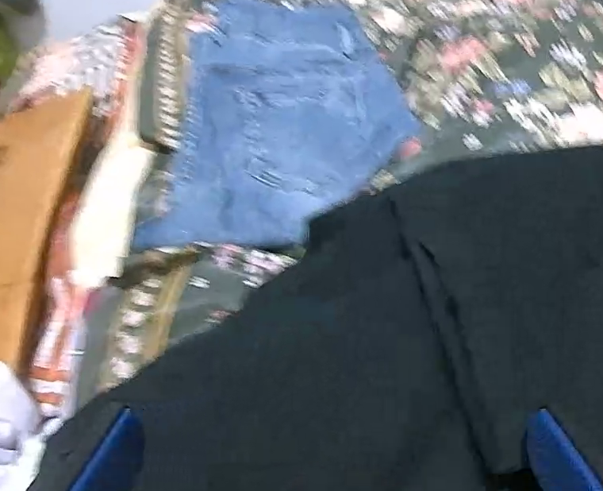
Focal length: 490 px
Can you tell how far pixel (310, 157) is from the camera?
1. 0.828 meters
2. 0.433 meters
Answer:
2
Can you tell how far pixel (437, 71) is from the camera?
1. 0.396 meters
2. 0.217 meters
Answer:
1
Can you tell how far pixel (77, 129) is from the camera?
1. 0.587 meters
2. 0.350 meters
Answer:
1
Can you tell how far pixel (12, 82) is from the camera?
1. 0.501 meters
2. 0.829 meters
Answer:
2
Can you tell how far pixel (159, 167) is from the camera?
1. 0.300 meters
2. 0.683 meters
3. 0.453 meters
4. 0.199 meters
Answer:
3
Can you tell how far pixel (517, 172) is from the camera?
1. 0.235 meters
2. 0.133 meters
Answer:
1
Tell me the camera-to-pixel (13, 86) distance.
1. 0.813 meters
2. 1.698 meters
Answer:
1
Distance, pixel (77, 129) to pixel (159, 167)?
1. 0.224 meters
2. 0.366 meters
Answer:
1
